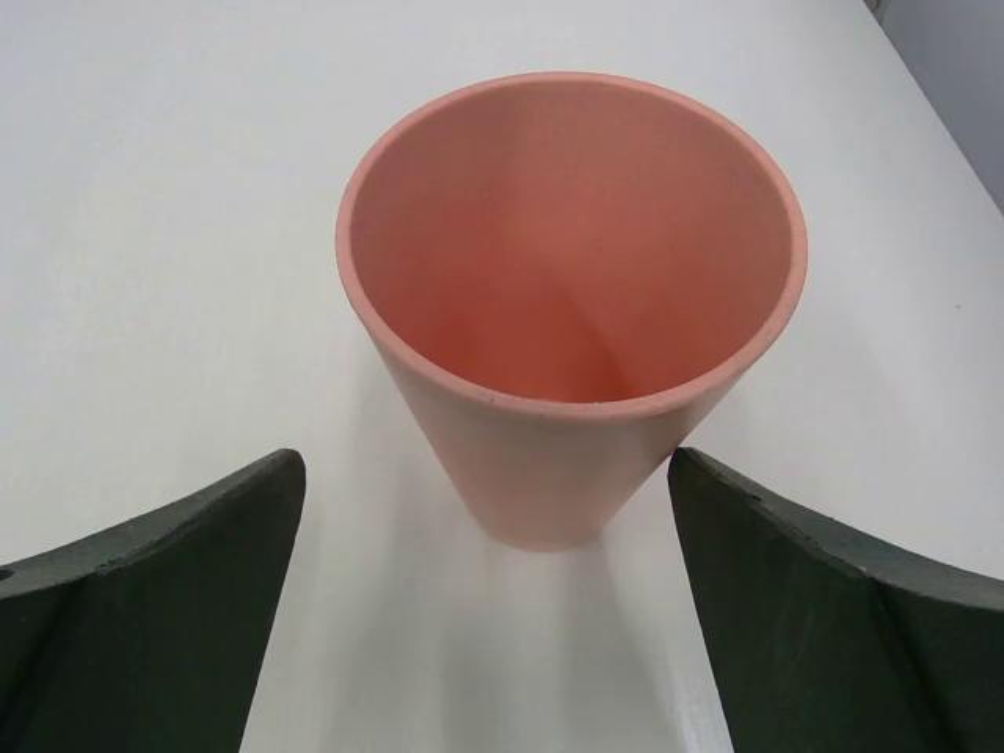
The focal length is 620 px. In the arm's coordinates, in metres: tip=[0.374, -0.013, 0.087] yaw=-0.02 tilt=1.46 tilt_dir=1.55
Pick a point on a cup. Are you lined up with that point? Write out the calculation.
Cup: pixel (573, 247)
Spot straight below the gripper: (490, 515)
Gap right in the picture ≈ 0.023 m
Gap up in the picture ≈ 0.053 m
Picture right, in the arm's axes = (cos(yaw), sin(yaw)) = (cos(-0.02), sin(-0.02)) = (1.000, -0.020)
Picture up, in the arm's axes = (-sin(yaw), cos(yaw)) = (0.020, 1.000)
Move = gap right * picture right + gap up * picture up = 0.023 * (1.000, -0.020) + 0.053 * (0.020, 1.000) = (0.024, 0.053) m
Goal = tip + move = (0.374, -0.013) + (0.024, 0.053) = (0.398, 0.040) m
Length of the move = sqrt(0.024^2 + 0.053^2) = 0.058 m
Lined up (within 0.02 m)? 0.058 >= 0.02, so no
